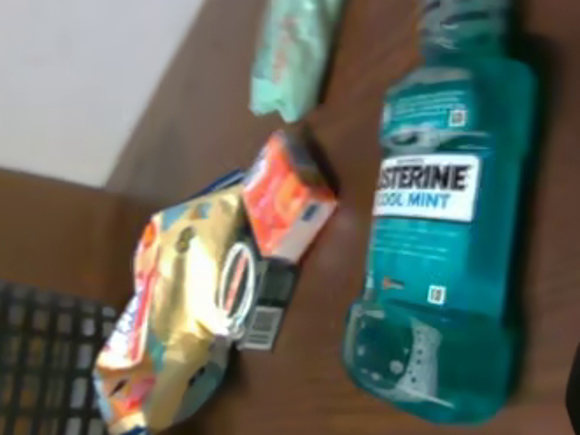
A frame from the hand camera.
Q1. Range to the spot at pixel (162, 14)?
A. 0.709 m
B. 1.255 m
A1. A

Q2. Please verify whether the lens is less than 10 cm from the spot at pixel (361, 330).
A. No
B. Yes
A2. A

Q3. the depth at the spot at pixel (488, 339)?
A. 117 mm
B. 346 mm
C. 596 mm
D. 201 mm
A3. D

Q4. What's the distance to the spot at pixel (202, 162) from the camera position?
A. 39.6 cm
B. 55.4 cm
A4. B

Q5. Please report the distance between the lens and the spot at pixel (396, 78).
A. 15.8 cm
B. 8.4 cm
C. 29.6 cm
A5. C

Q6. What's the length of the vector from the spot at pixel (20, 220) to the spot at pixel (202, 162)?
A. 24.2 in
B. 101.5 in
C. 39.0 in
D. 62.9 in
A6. A

